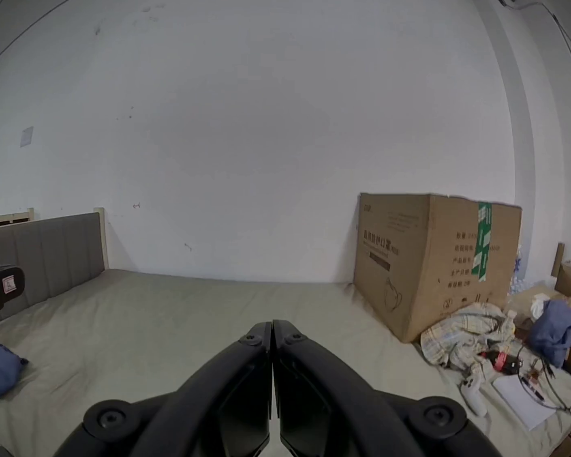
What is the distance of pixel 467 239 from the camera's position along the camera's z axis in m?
0.596

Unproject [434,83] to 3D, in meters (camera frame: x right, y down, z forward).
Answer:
(0.972, -0.922, 1.088)

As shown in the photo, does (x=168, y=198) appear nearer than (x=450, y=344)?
No

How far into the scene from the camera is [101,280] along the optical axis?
3.143 ft

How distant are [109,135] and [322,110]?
1282mm

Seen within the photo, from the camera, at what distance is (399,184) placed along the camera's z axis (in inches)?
46.29

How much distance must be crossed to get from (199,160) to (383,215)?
0.936 meters

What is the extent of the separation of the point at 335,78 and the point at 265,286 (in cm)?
117.6

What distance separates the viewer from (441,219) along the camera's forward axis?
58.6cm

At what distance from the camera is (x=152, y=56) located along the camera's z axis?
100.8 centimetres

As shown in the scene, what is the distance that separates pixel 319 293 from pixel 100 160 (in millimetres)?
1503

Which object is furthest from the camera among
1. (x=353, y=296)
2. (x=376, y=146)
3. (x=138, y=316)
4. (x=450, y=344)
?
(x=376, y=146)

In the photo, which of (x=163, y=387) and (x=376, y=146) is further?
(x=376, y=146)

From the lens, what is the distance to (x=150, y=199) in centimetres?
114.0

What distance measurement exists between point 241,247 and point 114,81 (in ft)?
4.517

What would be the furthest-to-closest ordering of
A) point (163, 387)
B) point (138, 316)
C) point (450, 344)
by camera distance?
point (138, 316), point (450, 344), point (163, 387)

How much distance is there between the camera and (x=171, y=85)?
3.438 ft

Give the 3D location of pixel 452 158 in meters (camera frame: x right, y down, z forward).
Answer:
(1.054, -0.432, 1.163)

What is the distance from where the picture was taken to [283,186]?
1.159 meters

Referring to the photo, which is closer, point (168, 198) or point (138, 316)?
point (138, 316)

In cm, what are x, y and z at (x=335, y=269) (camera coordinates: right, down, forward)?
(27.4, 22.7, 123.4)

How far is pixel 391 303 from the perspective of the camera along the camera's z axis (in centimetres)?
77.8

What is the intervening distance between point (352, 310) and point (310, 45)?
1403mm
